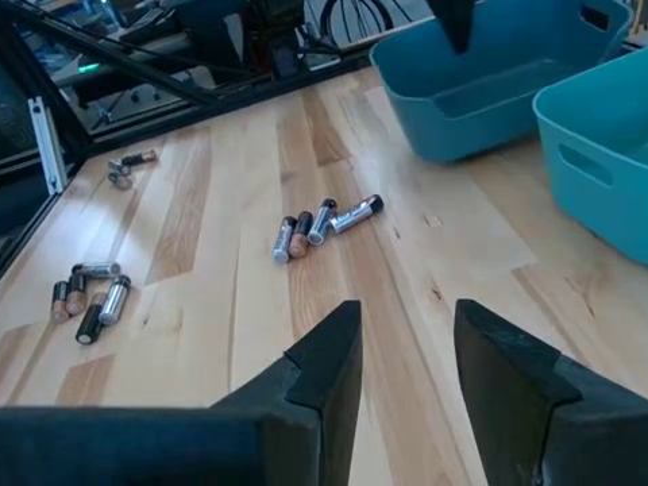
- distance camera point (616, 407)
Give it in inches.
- 2.2 inches
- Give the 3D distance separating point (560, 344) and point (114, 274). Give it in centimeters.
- 38.5 centimeters
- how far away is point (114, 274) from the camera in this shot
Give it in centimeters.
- 42.8 centimeters
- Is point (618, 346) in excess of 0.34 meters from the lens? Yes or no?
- no
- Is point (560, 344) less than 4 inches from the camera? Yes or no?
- no
